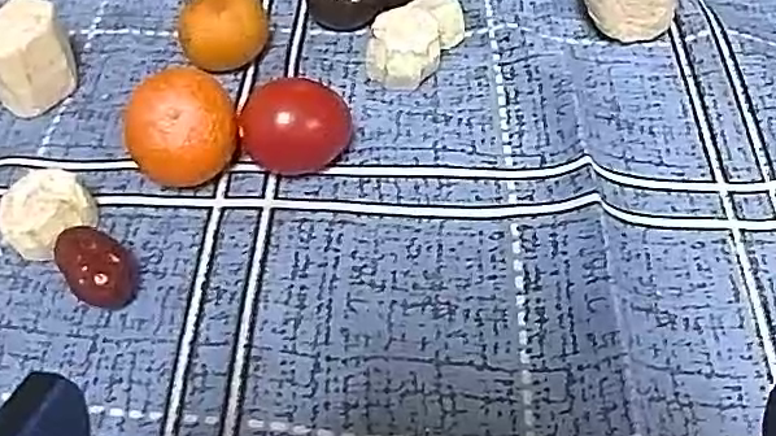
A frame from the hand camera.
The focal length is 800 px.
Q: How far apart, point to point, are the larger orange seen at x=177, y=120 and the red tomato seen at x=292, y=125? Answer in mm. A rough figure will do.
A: 34 mm.
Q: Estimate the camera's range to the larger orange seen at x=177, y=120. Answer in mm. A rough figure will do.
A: 223 mm.
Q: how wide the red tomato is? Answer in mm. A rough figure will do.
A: 33 mm.
